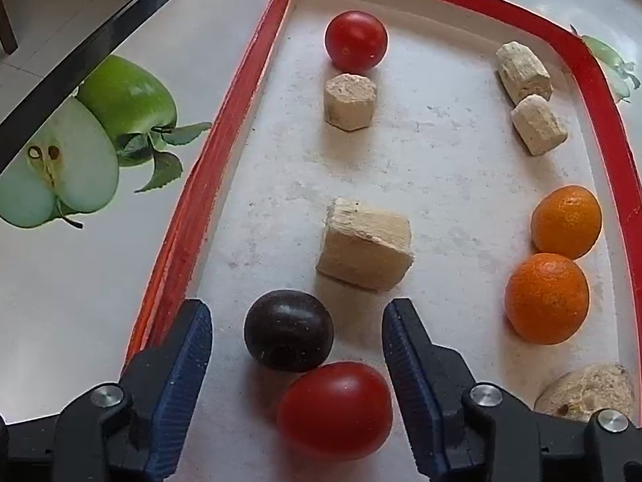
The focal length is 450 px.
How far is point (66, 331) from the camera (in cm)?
13.5
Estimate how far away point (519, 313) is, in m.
0.15
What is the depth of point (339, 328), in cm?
15.4
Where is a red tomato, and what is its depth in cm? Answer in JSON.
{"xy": [335, 408], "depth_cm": 11.3}
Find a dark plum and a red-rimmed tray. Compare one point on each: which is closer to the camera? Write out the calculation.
Dark plum: pixel (288, 330), depth ≈ 12.9 cm
Red-rimmed tray: pixel (210, 183), depth ≈ 15.7 cm
Comparison: 12.9 < 15.7
Answer: dark plum
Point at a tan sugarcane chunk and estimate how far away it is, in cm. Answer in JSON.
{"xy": [589, 389], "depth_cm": 12.4}
